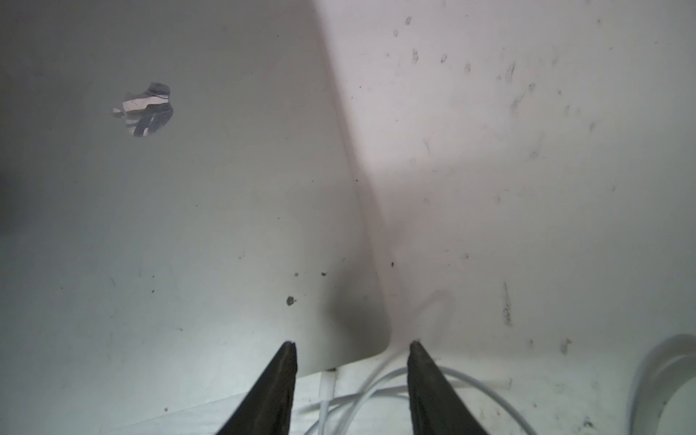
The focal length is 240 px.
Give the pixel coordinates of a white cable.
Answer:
(326, 392)

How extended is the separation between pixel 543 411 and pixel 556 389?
12 mm

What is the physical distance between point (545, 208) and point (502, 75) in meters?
0.082

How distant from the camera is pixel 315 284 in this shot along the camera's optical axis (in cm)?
12.5

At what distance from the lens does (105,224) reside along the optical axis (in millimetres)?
133

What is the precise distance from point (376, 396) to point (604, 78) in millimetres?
225

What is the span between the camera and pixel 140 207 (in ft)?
0.437

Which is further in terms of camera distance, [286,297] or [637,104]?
[637,104]

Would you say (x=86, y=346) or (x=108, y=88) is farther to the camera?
(x=108, y=88)

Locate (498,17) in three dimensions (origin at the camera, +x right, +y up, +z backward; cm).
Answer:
(10.0, 12.3, -16.2)

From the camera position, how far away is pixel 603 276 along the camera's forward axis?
133 mm

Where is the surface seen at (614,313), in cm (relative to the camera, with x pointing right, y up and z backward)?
(14.3, -4.8, -13.0)

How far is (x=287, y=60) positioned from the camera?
0.475ft

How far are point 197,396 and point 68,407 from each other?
64mm

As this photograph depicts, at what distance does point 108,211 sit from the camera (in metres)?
0.134

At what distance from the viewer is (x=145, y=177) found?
136 millimetres

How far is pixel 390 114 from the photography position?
0.496 feet
